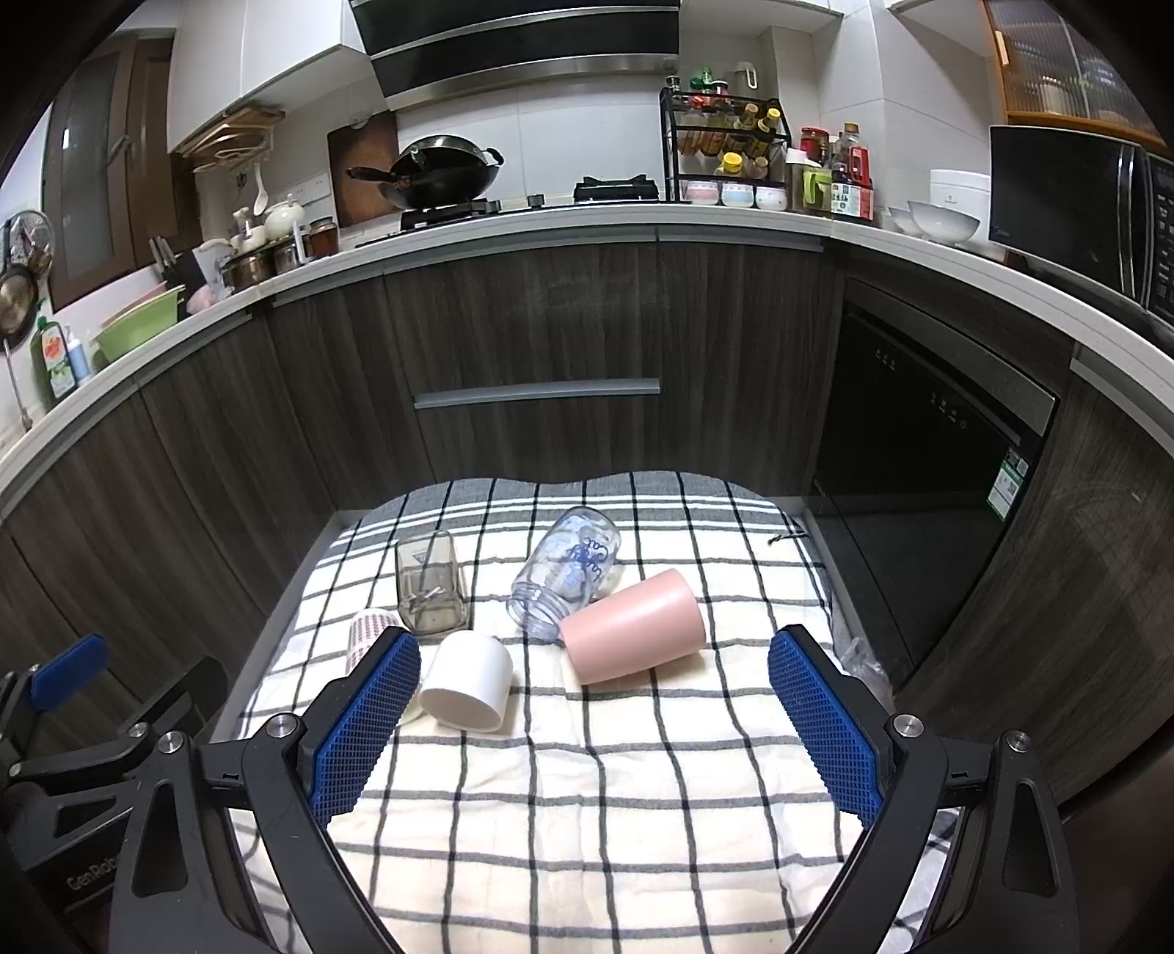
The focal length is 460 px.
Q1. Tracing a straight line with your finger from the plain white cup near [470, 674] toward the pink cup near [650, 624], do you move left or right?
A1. right

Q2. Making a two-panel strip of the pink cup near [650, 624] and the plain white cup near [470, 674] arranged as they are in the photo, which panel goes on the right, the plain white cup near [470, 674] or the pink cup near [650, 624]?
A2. the pink cup

